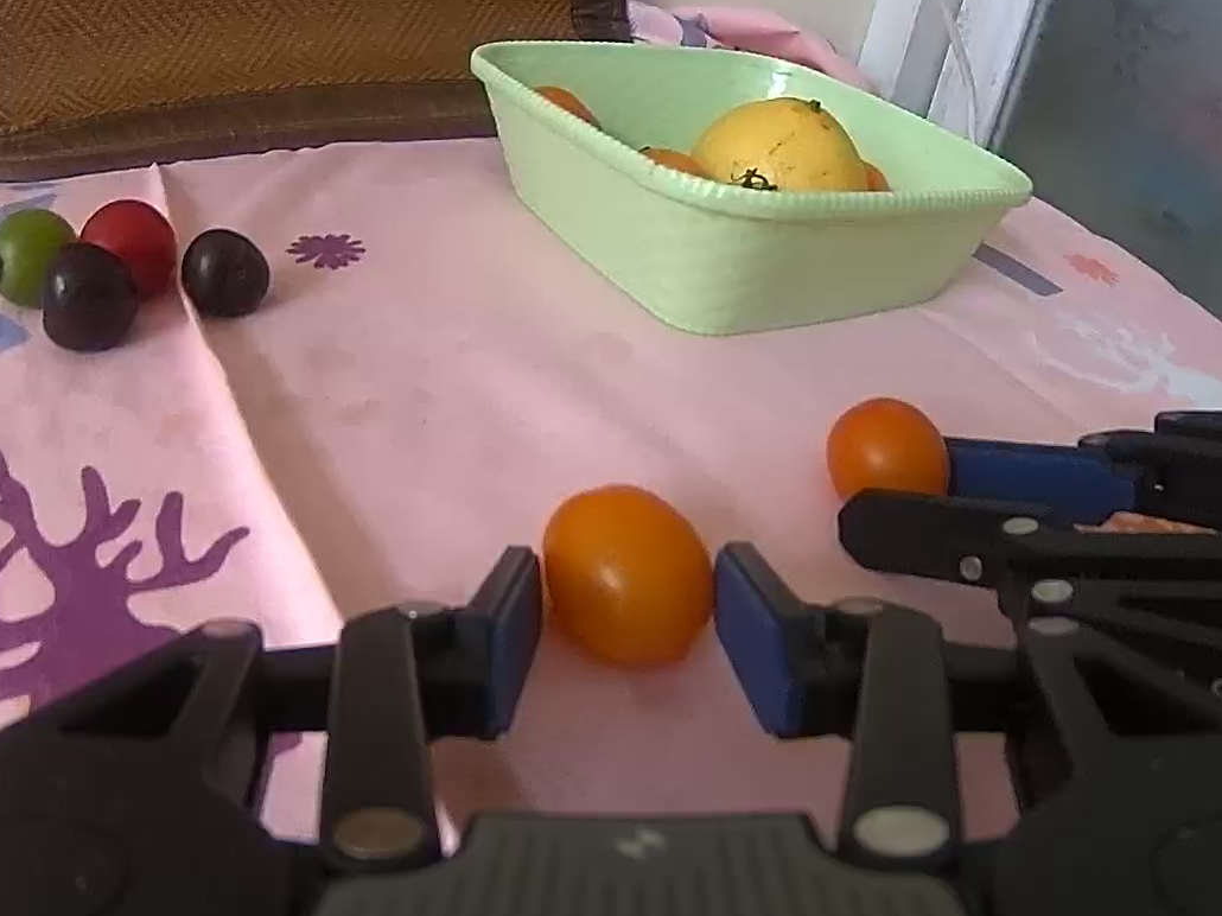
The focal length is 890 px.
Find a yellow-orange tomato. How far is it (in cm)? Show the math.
Location: (627, 572)
Edges: (627, 485), (627, 666)
Span in pixels = 666 - 485 = 181 px
Physical span: about 3.2 cm
Depth = focal length * physical span / span in pixels = 890 * 3.2 / 181 = 15.7 cm
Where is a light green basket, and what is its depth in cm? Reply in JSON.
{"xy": [712, 256], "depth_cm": 24.4}
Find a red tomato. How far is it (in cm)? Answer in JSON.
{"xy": [132, 229], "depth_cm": 21.7}
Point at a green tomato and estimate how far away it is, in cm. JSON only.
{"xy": [26, 240], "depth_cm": 20.3}
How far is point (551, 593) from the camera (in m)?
0.15
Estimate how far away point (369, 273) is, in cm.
26.5
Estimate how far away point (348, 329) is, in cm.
23.7
